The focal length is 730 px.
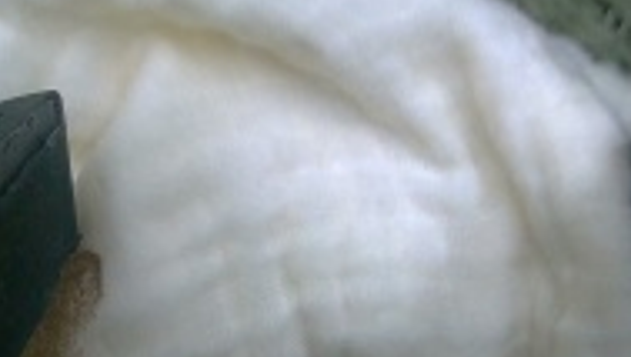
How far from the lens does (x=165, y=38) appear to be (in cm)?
10.3

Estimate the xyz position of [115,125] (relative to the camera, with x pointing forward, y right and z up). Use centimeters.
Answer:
(10.4, -2.9, 0.8)

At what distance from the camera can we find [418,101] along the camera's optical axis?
0.10m

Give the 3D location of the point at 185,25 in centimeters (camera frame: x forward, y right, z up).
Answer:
(10.1, -1.8, 2.2)

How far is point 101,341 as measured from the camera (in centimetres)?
10.1

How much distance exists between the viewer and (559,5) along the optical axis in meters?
0.14

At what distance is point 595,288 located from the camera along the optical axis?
0.317ft

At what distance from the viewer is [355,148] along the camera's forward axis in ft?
0.33

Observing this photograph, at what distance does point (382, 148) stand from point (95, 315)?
0.05 metres

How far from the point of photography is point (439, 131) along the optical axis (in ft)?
0.32

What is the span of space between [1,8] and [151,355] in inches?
2.14

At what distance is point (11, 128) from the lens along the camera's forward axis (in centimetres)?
8.5

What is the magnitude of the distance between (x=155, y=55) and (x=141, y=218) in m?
0.02

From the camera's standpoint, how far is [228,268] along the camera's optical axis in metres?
0.10

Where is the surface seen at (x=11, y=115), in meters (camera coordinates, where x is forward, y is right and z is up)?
(0.089, -0.038, 0.008)
